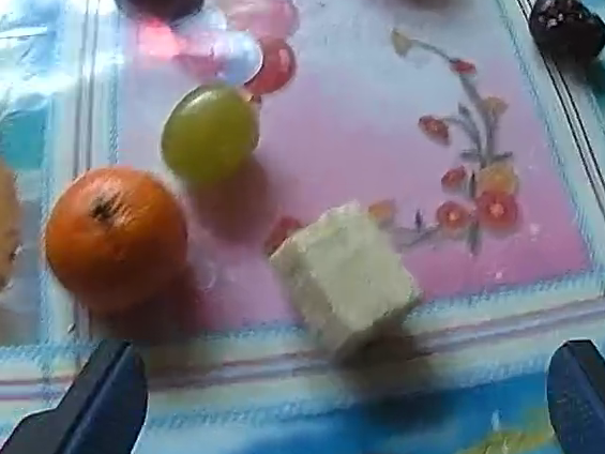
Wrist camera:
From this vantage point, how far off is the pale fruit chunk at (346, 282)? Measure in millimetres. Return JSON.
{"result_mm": 135}
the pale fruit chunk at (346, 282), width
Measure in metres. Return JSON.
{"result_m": 0.024}
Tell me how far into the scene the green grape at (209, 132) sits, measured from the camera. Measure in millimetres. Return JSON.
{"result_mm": 157}
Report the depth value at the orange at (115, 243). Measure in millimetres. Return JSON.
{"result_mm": 134}
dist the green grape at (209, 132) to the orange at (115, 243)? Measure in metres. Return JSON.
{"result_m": 0.037}
